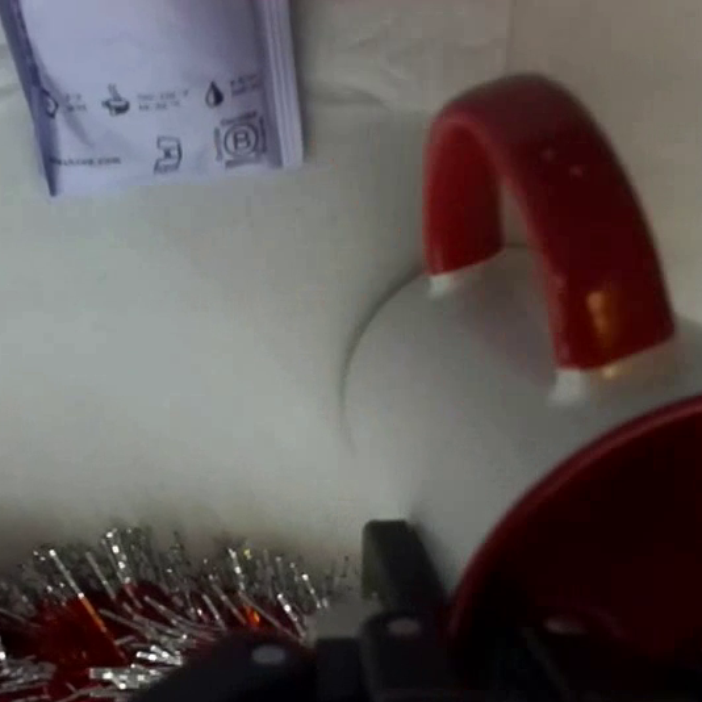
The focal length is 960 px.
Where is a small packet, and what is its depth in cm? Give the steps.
Pixel: (157, 72)
Opposite edges: (26, 96), (294, 69)
Apparent span = √((294 - 26)² + (96 - 69)²) = 269 px
Physical span ≈ 5.7 cm
Depth = focal length · physical span / apparent span = 960 · 5.7 / 269 = 20.3 cm
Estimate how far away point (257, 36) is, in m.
0.201
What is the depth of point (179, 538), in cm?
27.1
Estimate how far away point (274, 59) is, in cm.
20.6
